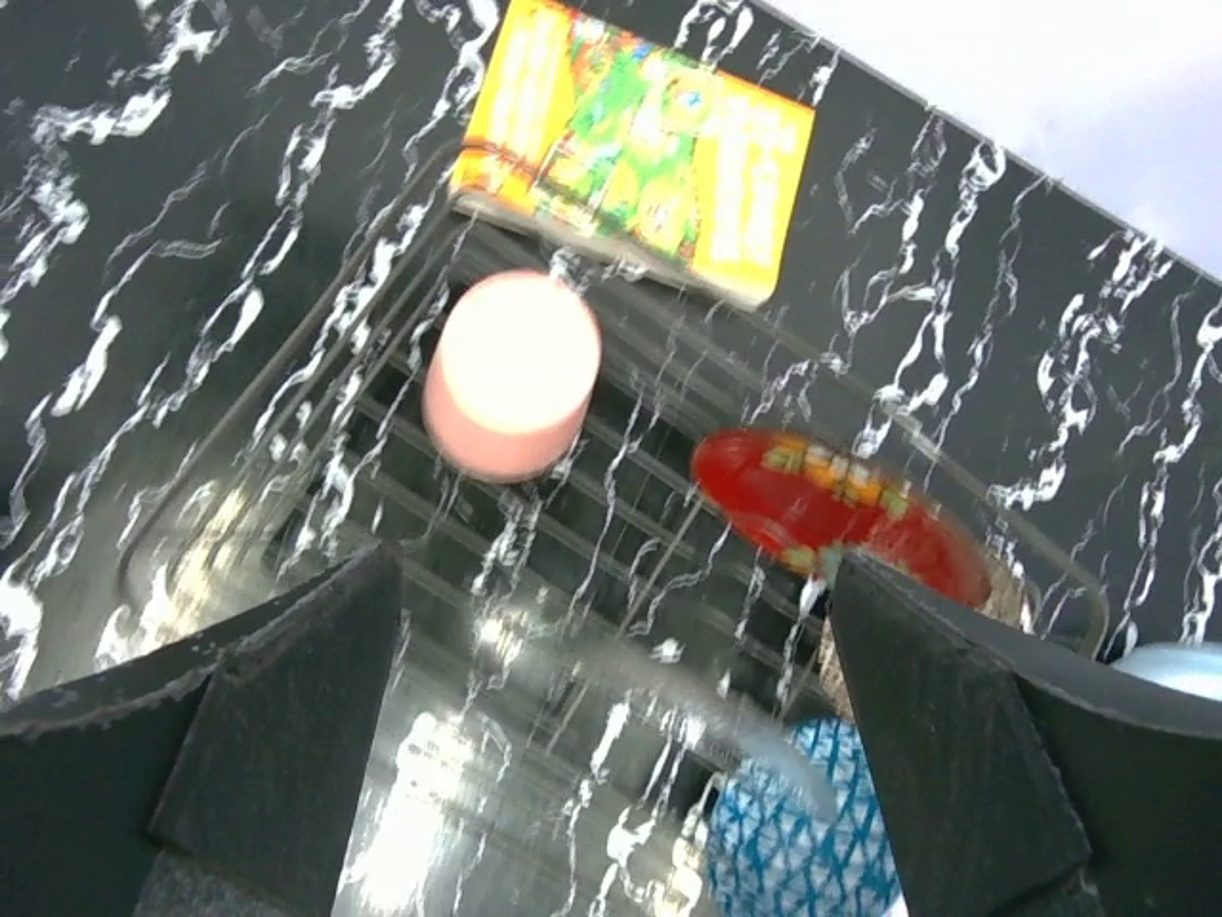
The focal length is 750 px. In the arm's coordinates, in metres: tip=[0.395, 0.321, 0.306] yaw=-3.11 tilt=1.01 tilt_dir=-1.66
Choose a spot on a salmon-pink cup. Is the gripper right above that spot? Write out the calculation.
Salmon-pink cup: at (510, 377)
Where the gripper would land: (519, 566)
Offset right in the image ≈ -0.014 m
Offset up in the image ≈ 0.071 m
Image right, in the arm's axes = (cos(yaw), sin(yaw)) = (cos(-3.11), sin(-3.11)) = (-1.000, -0.032)
Image up, in the arm's axes = (-sin(yaw), cos(yaw)) = (0.032, -1.000)
Move = offset right × image right + offset up × image up = -0.014 × (-1.000, -0.032) + 0.071 × (0.032, -1.000) = (0.016, -0.071) m
Goal = tip + move = (0.395, 0.321) + (0.016, -0.071) = (0.411, 0.250) m
Distance to move = √(0.016² + (-0.071)²) = 0.073 m
Lined up (within 0.02 m)? 0.073 ≥ 0.02, so no
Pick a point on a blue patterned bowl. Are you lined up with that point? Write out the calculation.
Blue patterned bowl: at (778, 864)
Where the gripper would land: (519, 566)
Offset right in the image ≈ 0.138 m
Offset up in the image ≈ -0.161 m
Image right, in the arm's axes = (cos(yaw), sin(yaw)) = (cos(-3.11), sin(-3.11)) = (-1.000, -0.032)
Image up, in the arm's axes = (-sin(yaw), cos(yaw)) = (0.032, -1.000)
Move = offset right × image right + offset up × image up = 0.138 × (-1.000, -0.032) + (-0.161) × (0.032, -1.000) = (-0.143, 0.157) m
Goal = tip + move = (0.395, 0.321) + (-0.143, 0.157) = (0.252, 0.478) m
Distance to move = √((-0.143)² + 0.157²) = 0.212 m
Lined up (within 0.02 m)? 0.212 ≥ 0.02, so no
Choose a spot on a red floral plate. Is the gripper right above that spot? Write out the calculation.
Red floral plate: at (795, 495)
Where the gripper would land: (519, 566)
Offset right in the image ≈ 0.136 m
Offset up in the image ≈ 0.035 m
Image right, in the arm's axes = (cos(yaw), sin(yaw)) = (cos(-3.11), sin(-3.11)) = (-1.000, -0.032)
Image up, in the arm's axes = (-sin(yaw), cos(yaw)) = (0.032, -1.000)
Move = offset right × image right + offset up × image up = 0.136 × (-1.000, -0.032) + 0.035 × (0.032, -1.000) = (-0.135, -0.039) m
Goal = tip + move = (0.395, 0.321) + (-0.135, -0.039) = (0.260, 0.282) m
Distance to move = √((-0.135)² + (-0.039)²) = 0.141 m
Lined up (within 0.02 m)? 0.141 ≥ 0.02, so no
